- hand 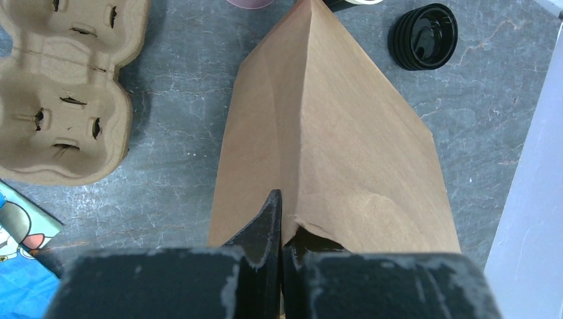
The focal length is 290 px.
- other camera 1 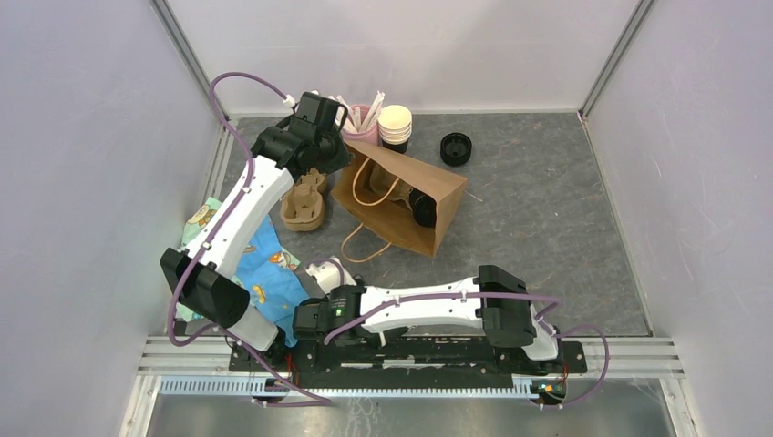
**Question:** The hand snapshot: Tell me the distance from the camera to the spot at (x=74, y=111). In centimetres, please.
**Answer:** 28.1

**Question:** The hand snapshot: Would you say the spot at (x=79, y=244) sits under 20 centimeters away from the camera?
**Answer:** No.

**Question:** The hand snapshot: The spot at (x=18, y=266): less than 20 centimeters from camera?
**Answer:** No.

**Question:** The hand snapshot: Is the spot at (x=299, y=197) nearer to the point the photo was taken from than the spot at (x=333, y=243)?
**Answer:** No.

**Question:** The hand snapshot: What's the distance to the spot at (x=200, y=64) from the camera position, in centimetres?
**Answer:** 35.2

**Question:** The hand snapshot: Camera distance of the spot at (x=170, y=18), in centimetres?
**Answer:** 33.0

